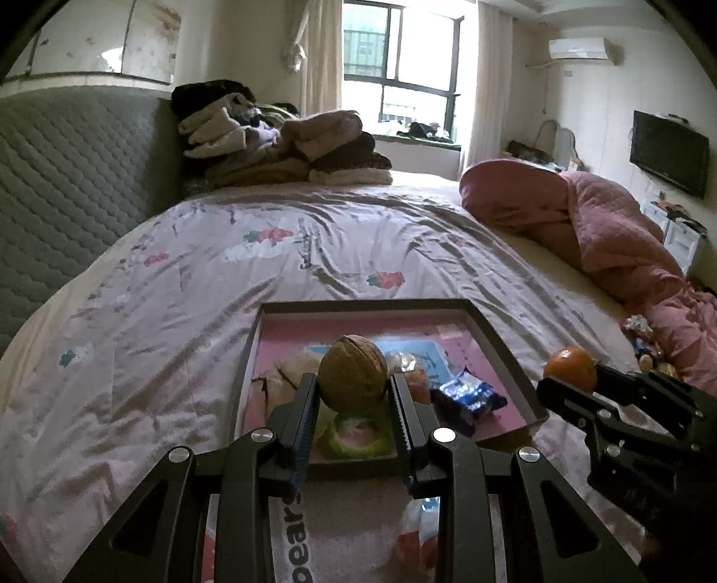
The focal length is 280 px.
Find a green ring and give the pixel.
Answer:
(356, 437)

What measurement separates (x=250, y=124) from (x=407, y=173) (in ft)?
3.034

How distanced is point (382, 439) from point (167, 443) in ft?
0.680

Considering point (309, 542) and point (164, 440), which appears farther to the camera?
point (164, 440)

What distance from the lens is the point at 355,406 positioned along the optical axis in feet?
0.345

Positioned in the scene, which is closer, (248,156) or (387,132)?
(248,156)

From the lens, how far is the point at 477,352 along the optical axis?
338mm

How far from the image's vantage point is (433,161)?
2.710m

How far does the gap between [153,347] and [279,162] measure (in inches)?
42.44

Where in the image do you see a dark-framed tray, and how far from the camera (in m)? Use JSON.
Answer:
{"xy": [489, 331], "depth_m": 0.344}

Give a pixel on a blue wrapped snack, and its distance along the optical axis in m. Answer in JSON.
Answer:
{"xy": [471, 393], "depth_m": 0.245}

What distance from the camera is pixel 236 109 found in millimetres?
1046

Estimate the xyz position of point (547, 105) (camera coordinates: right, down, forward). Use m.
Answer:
(2.175, -2.201, 2.170)

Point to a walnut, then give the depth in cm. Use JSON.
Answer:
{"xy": [353, 371], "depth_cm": 10.6}

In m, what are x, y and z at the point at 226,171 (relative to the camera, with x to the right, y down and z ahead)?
(-0.592, -0.554, 1.099)

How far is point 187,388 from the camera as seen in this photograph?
0.846 ft

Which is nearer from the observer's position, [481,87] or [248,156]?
[248,156]

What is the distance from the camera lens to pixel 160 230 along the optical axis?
623 mm

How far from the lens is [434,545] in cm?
11.3

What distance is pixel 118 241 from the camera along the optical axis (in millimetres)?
596

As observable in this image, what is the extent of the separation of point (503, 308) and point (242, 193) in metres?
0.914
